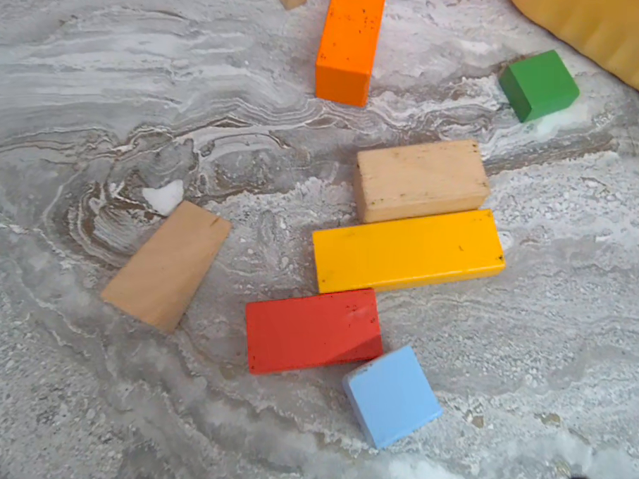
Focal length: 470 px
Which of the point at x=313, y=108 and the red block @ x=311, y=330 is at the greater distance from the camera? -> The point at x=313, y=108.
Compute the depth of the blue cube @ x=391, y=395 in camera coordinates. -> Around 19.2 centimeters.
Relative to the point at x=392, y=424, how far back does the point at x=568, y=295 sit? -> Around 4.7 centimeters.
